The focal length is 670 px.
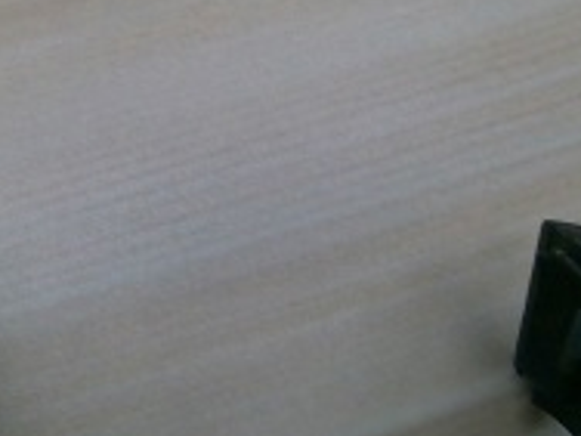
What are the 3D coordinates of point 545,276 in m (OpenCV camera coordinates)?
(0.031, 0.007, 0.092)

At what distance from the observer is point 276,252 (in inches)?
4.31

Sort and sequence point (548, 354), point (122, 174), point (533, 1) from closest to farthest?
point (548, 354) → point (122, 174) → point (533, 1)

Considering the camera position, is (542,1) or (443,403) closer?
(443,403)

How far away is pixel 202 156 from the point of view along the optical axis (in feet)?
0.376

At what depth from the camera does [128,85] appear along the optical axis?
0.120 meters

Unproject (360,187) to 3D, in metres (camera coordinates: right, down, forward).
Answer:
(0.011, -0.005, 0.116)

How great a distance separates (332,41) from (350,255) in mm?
41

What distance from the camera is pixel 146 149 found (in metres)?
0.115

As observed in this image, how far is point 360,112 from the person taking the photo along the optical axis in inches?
4.78

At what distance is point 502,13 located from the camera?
0.135 metres

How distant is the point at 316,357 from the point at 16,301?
0.048m

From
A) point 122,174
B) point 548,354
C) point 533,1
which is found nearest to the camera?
point 548,354

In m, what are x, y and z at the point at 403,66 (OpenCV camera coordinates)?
(0.019, -0.027, 0.127)

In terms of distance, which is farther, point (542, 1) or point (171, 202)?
point (542, 1)

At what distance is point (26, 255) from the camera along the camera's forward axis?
10.5cm

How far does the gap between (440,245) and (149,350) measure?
4.9 cm

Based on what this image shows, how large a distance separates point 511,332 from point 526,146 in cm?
3.2

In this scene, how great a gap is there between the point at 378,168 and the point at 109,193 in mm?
45

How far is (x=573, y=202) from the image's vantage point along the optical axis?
0.124 meters

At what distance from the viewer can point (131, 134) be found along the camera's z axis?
0.116 metres

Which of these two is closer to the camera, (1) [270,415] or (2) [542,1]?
(1) [270,415]
